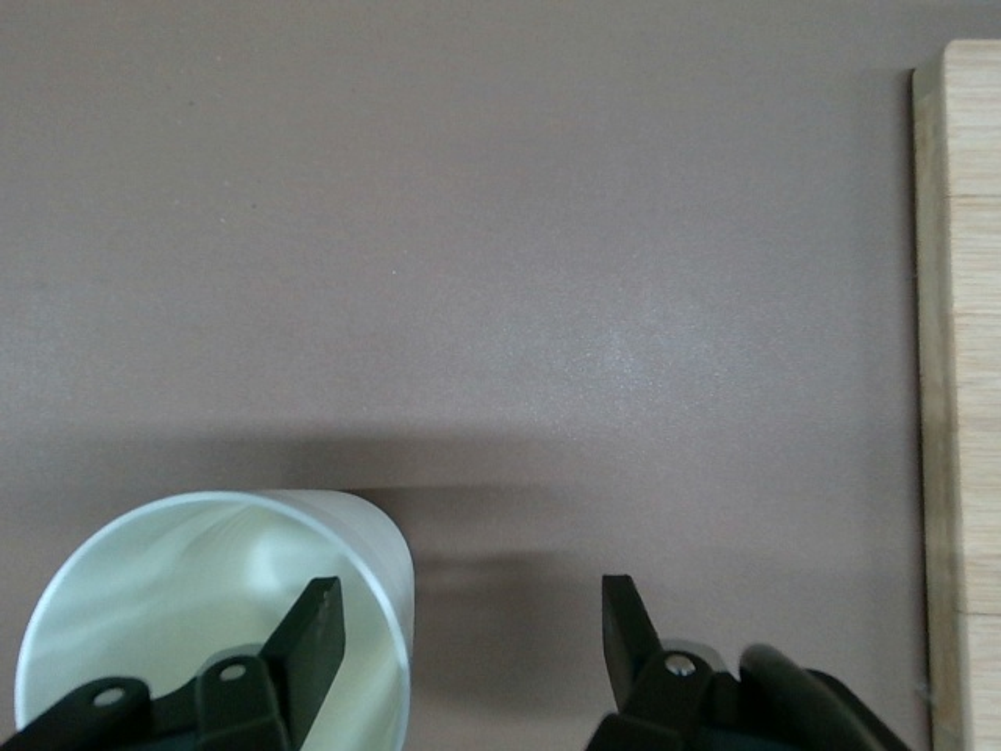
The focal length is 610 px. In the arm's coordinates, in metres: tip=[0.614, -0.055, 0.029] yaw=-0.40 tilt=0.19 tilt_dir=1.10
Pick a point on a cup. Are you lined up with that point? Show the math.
Cup: pixel (193, 578)
Going straight down, the gripper lands at: (468, 568)
Offset right in the image: about -0.073 m
Offset up in the image: about 0.007 m
Image right, in the arm's axes = (cos(yaw), sin(yaw)) = (cos(-0.40), sin(-0.40)) = (0.921, -0.389)
Image up, in the arm's axes = (-sin(yaw), cos(yaw)) = (0.389, 0.921)
Move = offset right * image right + offset up * image up = -0.073 * (0.921, -0.389) + 0.007 * (0.389, 0.921) = (-0.065, 0.035) m
New position = tip + move = (0.614, -0.055) + (-0.065, 0.035) = (0.549, -0.020) m
Distance to move = sqrt((-0.065)^2 + 0.035^2) = 0.074 m
Lined up (within 0.02 m)? 0.074 >= 0.02, so no
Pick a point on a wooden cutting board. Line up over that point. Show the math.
Wooden cutting board: pixel (957, 89)
Going straight down, the gripper lands at: (468, 568)
Offset right in the image: about 0.158 m
Offset up in the image: about 0.153 m
Image right, in the arm's axes = (cos(yaw), sin(yaw)) = (cos(-0.40), sin(-0.40)) = (0.921, -0.389)
Image up, in the arm's axes = (-sin(yaw), cos(yaw)) = (0.389, 0.921)
Move = offset right * image right + offset up * image up = 0.158 * (0.921, -0.389) + 0.153 * (0.389, 0.921) = (0.205, 0.079) m
New position = tip + move = (0.614, -0.055) + (0.205, 0.079) = (0.819, 0.024) m
Distance to move = sqrt(0.205^2 + 0.079^2) = 0.220 m
Lined up to begin with (within 0.02 m)? 0.220 >= 0.02, so no
